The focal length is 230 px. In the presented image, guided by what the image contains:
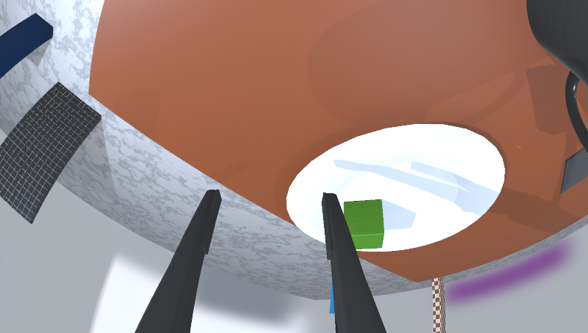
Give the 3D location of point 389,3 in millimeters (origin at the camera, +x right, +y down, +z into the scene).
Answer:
(51, -86, 92)

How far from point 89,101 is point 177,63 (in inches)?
60.07

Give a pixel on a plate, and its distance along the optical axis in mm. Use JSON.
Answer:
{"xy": [407, 180], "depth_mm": 193}

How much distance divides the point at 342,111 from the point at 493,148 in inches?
5.10

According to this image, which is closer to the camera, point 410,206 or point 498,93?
point 498,93

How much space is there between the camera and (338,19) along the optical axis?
105 mm

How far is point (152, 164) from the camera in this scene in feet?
4.664

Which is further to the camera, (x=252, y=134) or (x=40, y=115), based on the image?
(x=40, y=115)

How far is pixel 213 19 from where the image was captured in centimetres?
11.0

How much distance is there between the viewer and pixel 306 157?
194 mm

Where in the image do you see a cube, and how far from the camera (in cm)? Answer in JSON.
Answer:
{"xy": [365, 222], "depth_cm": 20.8}

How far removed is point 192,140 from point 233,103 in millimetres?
66

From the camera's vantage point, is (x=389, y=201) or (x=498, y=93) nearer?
(x=498, y=93)

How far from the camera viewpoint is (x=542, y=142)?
0.420ft

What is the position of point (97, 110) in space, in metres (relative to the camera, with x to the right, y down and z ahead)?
(-1.263, -0.360, 1.054)

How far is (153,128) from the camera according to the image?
0.189 metres

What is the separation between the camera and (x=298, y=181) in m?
0.198

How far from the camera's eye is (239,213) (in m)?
1.765

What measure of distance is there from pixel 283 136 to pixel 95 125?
155.6 cm
